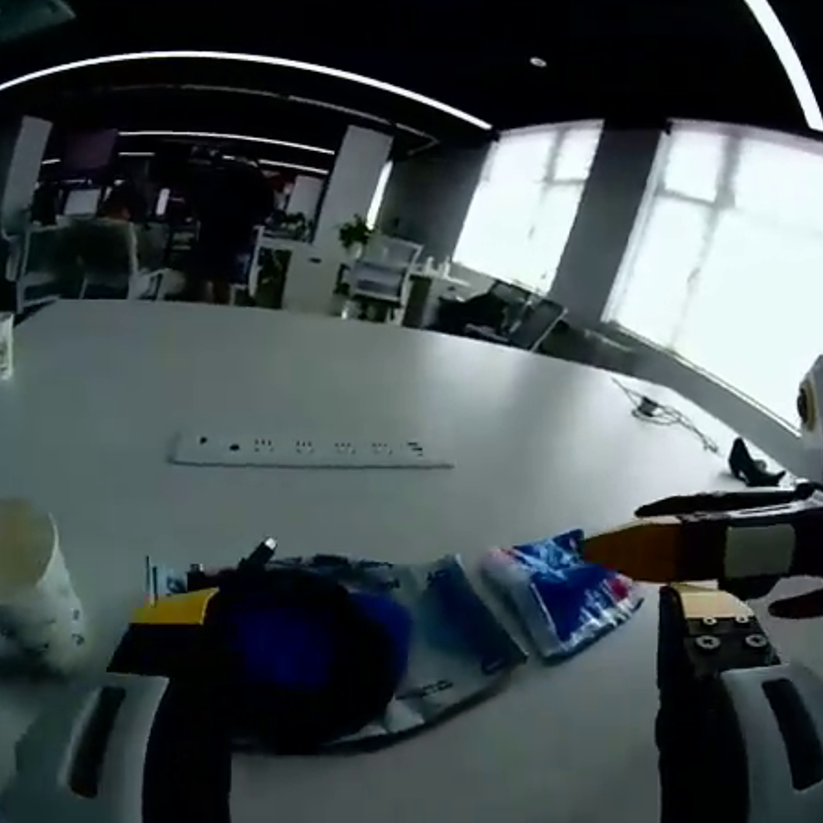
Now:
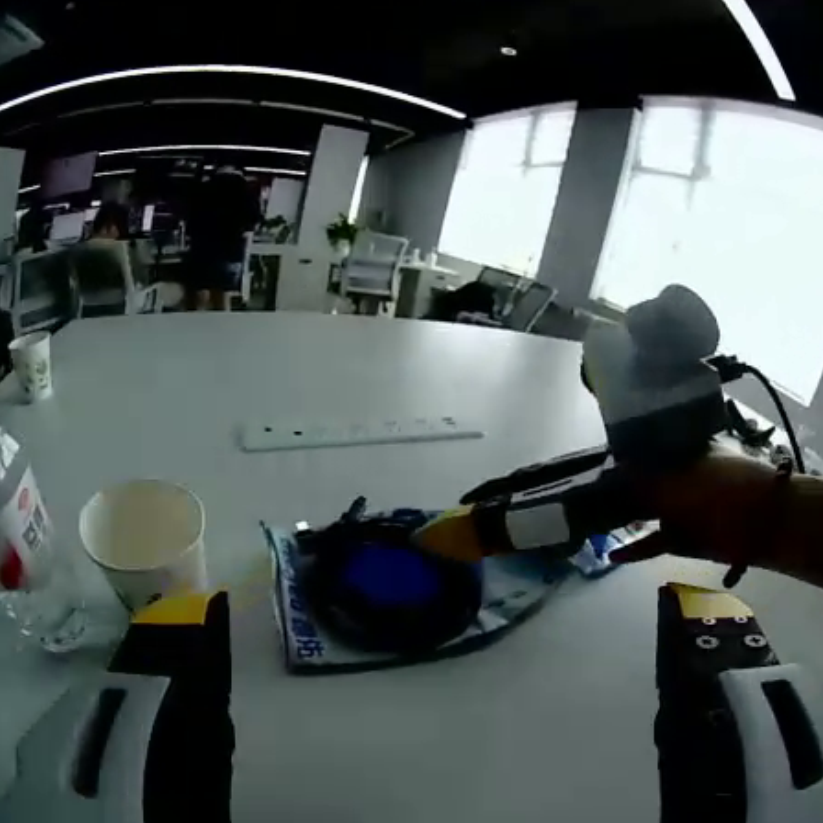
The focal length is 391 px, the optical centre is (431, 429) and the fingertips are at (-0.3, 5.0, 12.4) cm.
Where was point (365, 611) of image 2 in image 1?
[252, 685]
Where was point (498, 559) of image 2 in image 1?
[429, 632]
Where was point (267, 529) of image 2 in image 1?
[153, 567]
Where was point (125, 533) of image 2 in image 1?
out of view
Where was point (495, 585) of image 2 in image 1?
[417, 668]
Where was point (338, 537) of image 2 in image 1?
[234, 586]
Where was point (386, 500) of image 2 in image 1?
[310, 542]
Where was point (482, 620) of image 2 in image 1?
[391, 715]
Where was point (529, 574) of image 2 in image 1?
[464, 657]
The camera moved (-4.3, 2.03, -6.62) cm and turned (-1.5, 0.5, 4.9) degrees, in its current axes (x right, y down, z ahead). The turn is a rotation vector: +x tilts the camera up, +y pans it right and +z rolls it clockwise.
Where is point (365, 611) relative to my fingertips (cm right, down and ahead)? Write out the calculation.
Same point in image 1: (252, 685)
Lens distortion: too large to triangulate
Depth by eye ≈ 21.4 cm
Right of the camera ≈ -3.9 cm
Down from the camera ≈ 10.9 cm
From the fingertips = (right, down, depth) - fingertips = (-3.9, 10.9, 21.4) - (-0.3, 5.0, 12.4) = (-3.6, 5.9, 9.0) cm
If I closed now, would that point be between the fingertips? no
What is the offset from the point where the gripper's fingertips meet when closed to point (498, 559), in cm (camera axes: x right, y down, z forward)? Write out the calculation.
Same point in image 1: (429, 632)
Lens distortion: too large to triangulate
Depth by eye ≈ 29.0 cm
Right of the camera ≈ 5.3 cm
Down from the camera ≈ 10.1 cm
From the fingertips = (right, down, depth) - fingertips = (5.3, 10.1, 29.0) - (-0.3, 5.0, 12.4) = (5.6, 5.1, 16.6) cm
If I closed now, would that point be between the fingertips? no
